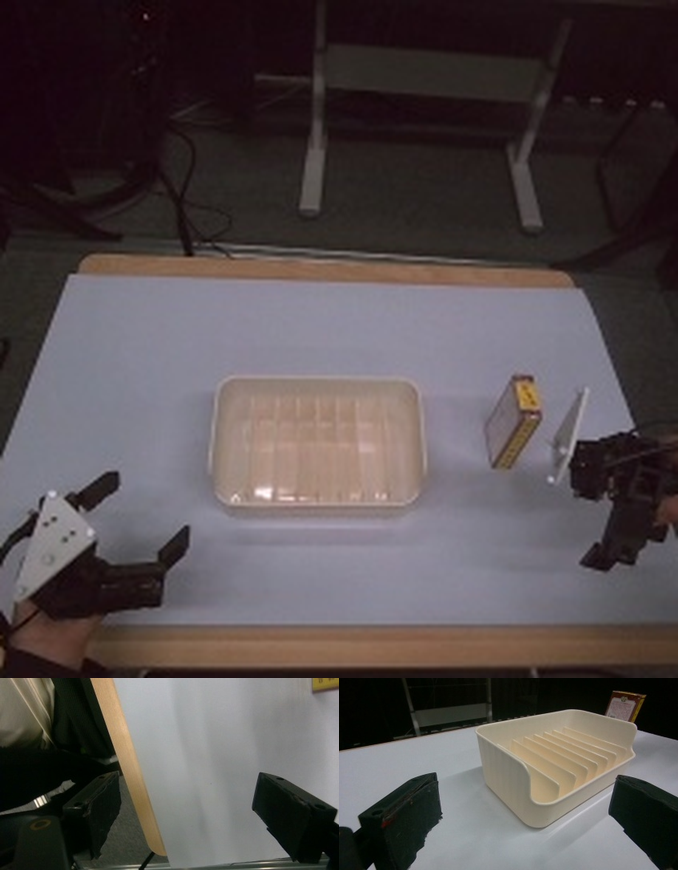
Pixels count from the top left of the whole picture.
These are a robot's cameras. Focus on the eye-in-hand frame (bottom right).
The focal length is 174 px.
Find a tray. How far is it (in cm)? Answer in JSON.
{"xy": [507, 765], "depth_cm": 19.4}
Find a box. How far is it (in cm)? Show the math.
Location: (626, 704)
Endpoints: (610, 701), (639, 709)
Size in pixels = sqrt((639 - 610)**2 + (709 - 701)**2) = 30 px
Actual size ~ 6.2 cm
Depth = focal length * actual size / size in pixels = 174 * 6.2 / 30 = 36.0 cm
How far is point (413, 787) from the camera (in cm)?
7.3
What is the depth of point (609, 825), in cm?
22.3
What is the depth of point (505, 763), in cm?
19.7
